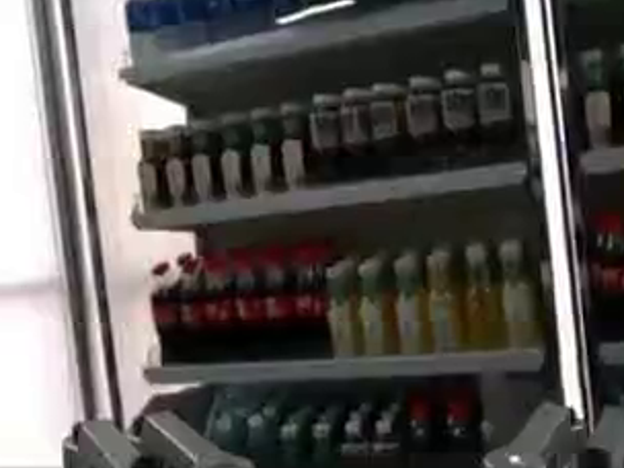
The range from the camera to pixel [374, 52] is 1.52 m.
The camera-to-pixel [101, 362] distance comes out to 2.36 m.
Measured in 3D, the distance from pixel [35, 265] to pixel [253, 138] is 1.31 m.
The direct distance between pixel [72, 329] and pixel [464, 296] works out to 1.54 m.
